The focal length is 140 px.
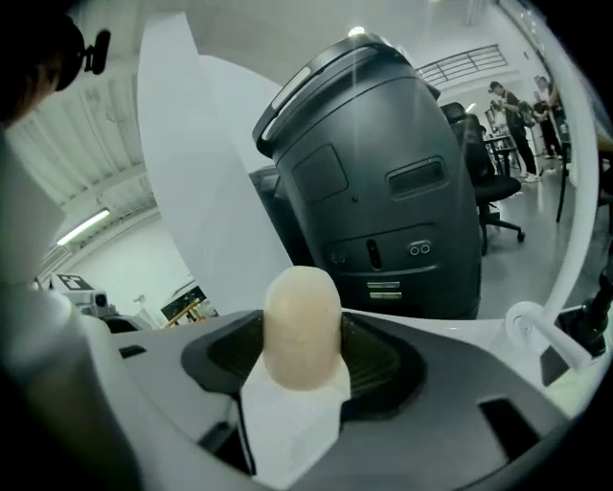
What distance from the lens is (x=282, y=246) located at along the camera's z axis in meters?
0.411

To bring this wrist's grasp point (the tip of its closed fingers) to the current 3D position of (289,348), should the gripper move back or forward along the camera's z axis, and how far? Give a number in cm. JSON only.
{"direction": "back", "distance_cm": 2.4}

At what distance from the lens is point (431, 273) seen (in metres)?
0.290

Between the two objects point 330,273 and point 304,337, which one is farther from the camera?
point 330,273

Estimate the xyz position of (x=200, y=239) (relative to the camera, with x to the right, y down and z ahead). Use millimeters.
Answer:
(-227, -8, 272)

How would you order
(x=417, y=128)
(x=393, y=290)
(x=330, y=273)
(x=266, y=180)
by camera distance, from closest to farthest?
(x=417, y=128) → (x=393, y=290) → (x=330, y=273) → (x=266, y=180)

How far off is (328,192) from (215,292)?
1.196 feet

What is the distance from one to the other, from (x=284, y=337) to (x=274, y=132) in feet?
1.643

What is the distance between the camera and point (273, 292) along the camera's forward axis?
96 millimetres

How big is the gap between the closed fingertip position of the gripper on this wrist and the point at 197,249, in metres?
0.277

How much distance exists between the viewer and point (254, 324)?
82 millimetres

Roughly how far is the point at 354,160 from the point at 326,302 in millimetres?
316

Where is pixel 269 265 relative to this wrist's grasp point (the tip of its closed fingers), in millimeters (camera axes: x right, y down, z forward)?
(-90, 7, 271)

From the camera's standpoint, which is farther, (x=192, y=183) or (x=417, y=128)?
(x=192, y=183)

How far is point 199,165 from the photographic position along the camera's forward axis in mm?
278

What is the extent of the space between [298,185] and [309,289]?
15.33 inches

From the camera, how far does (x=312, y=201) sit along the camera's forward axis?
41.8 cm

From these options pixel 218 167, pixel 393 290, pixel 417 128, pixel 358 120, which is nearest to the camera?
pixel 417 128

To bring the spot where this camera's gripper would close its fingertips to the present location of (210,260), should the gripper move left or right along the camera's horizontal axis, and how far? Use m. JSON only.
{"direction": "left", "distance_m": 0.201}

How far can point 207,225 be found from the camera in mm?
285

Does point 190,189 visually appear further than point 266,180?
No

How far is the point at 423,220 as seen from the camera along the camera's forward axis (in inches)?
10.31

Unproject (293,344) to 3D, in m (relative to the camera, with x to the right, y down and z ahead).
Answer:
(-0.008, 0.066, 0.083)

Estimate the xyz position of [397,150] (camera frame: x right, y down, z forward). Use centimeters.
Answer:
(18.5, -18.8, 23.6)

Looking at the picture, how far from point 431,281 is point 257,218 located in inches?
19.11

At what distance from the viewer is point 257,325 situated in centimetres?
8.5

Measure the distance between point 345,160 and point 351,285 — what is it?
0.375 m
